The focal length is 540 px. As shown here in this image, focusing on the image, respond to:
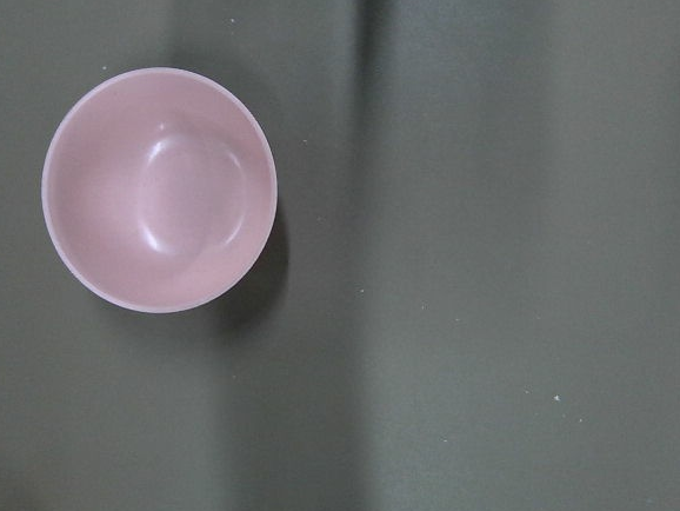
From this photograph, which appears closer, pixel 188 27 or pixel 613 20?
pixel 613 20

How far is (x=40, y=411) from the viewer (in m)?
0.37

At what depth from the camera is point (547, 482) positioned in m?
0.34

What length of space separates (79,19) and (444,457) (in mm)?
372

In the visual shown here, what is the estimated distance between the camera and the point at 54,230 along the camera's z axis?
31.3cm

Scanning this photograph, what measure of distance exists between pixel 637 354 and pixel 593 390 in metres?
0.03

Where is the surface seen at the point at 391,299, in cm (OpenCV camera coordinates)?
(3.2, 2.8, 34.4)

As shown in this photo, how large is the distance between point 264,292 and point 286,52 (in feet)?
0.51

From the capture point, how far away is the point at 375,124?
34.3 centimetres

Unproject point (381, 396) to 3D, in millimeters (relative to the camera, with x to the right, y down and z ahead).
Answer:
(26, 89, 345)

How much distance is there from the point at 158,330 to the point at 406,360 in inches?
6.47

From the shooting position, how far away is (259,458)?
0.35 meters

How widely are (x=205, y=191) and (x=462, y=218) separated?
0.17 metres

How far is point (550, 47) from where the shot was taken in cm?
33.0

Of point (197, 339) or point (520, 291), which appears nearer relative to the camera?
point (520, 291)

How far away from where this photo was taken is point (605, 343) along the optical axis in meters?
0.33

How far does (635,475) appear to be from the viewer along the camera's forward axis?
1.080 feet

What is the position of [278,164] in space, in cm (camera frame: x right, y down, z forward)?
(-4.0, -5.9, 35.2)

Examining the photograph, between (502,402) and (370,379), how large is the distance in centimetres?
8.3

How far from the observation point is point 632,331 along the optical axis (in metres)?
0.33

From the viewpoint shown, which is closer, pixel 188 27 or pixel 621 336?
pixel 621 336
